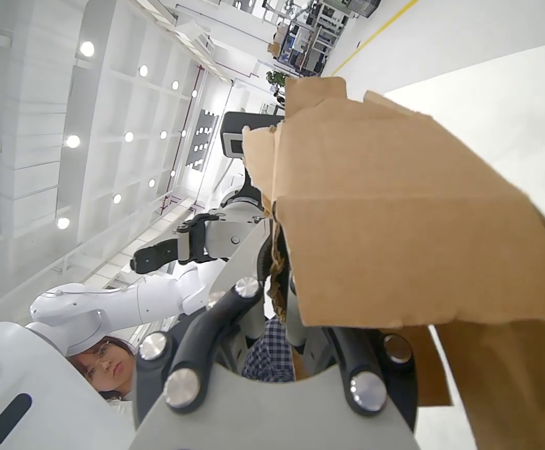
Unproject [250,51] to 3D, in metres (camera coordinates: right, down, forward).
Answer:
(-0.462, -3.447, 4.684)

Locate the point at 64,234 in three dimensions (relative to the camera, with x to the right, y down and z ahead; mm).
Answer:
(-3662, 157, 4335)

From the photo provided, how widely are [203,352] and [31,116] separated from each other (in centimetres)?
492.7

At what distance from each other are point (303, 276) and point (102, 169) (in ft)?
18.669

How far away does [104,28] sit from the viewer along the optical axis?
12.031ft

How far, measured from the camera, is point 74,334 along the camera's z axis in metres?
0.481

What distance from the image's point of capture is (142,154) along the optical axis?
5531mm

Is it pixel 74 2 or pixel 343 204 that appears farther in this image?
pixel 74 2

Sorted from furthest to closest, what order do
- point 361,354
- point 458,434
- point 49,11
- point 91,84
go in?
point 91,84
point 49,11
point 458,434
point 361,354

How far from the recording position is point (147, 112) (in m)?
5.187

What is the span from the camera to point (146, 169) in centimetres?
582.9

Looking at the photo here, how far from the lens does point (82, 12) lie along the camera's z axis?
3.299 metres

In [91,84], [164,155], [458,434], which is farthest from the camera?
[164,155]

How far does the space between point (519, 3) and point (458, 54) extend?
1.150ft

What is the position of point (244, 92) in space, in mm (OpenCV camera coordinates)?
(-758, -3479, 6296)

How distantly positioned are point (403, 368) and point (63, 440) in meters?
0.469

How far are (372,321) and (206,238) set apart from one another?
0.649 feet

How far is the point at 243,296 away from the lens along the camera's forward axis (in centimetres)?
8.0

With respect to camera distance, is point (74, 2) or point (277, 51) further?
point (277, 51)

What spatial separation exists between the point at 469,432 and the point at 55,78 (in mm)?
5178

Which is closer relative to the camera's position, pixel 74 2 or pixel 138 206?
pixel 74 2

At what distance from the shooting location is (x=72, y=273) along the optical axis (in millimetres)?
4578

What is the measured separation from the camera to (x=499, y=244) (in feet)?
0.191
